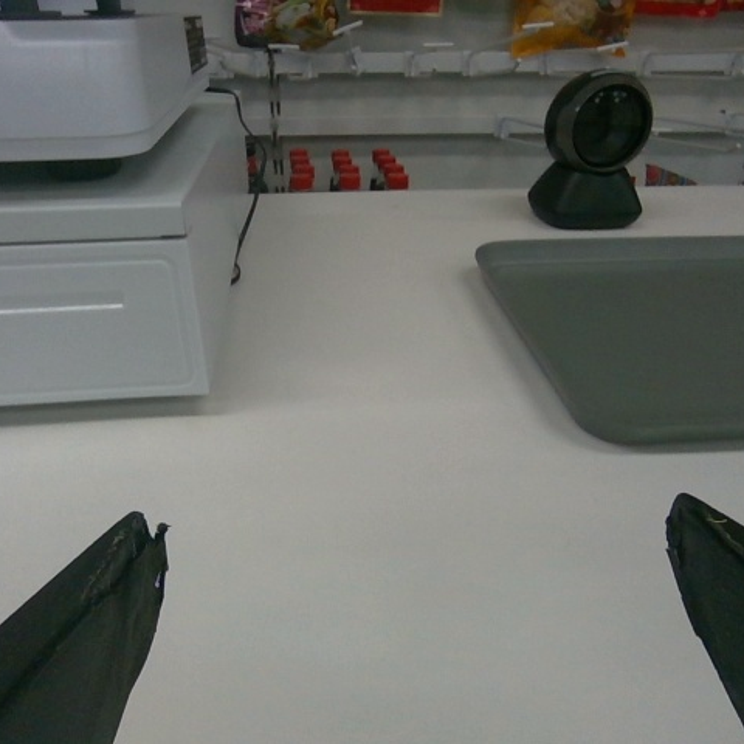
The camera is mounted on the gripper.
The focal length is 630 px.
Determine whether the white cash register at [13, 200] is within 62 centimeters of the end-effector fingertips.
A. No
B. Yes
B
